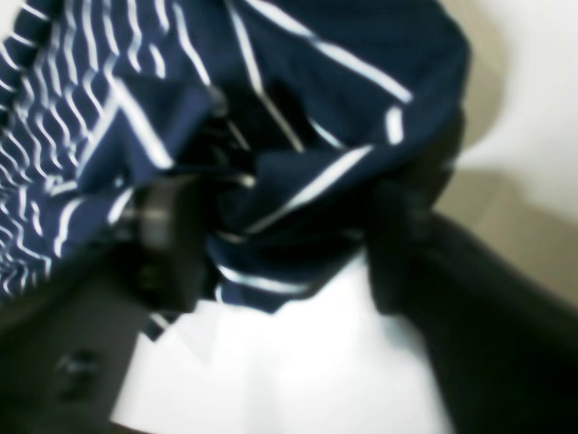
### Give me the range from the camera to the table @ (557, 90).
~3.8 inches

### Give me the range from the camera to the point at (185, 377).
~7.2 inches

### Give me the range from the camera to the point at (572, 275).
~3.8 inches

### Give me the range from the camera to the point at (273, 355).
~6.0 inches

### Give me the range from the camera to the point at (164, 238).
~3.1 inches

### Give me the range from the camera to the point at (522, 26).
~4.0 inches

